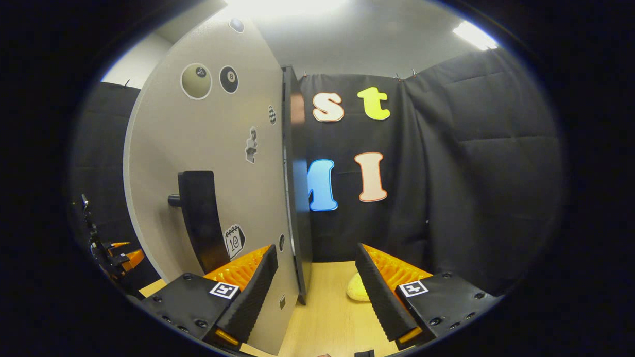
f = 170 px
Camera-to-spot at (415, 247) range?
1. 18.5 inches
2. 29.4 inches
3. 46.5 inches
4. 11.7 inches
2
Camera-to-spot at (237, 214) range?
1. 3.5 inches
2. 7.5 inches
2
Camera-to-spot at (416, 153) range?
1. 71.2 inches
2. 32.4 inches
2
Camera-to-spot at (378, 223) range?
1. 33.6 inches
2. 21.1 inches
1
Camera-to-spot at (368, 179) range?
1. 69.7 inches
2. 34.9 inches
2
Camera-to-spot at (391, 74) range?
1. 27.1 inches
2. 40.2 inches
2
